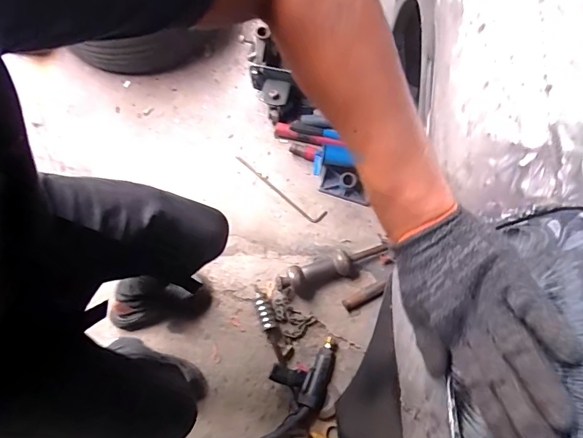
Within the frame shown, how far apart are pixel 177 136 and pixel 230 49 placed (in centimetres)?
36.8

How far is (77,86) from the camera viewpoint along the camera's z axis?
1487 millimetres

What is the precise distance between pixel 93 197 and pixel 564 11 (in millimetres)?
628

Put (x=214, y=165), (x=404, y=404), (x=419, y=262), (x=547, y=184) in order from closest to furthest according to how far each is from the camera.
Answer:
(x=547, y=184)
(x=419, y=262)
(x=404, y=404)
(x=214, y=165)

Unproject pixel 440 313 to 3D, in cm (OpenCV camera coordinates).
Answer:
(11.2, 7.1, 31.2)

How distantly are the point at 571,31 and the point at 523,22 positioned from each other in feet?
0.17

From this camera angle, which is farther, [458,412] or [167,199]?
[167,199]

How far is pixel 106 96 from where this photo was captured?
4.880 ft

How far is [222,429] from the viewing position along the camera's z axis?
110.8 cm

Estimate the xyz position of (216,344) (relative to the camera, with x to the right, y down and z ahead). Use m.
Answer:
(-0.214, 0.358, 1.186)

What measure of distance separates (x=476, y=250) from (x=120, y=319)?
1.09 m

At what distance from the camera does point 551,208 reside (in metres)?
0.29

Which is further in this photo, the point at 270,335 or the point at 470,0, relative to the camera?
the point at 270,335

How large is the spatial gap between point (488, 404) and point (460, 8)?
0.39 m

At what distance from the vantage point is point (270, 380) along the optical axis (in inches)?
45.44

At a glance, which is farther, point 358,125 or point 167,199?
point 167,199

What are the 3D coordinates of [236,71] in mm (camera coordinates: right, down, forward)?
(-197, -530, 1493)

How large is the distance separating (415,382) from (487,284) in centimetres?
15.6

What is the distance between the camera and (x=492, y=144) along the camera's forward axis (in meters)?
0.36

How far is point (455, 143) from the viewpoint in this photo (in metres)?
0.40

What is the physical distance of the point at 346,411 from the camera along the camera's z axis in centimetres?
105.6

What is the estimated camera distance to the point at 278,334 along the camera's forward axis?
3.888ft

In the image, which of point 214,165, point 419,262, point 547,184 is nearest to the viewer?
point 547,184
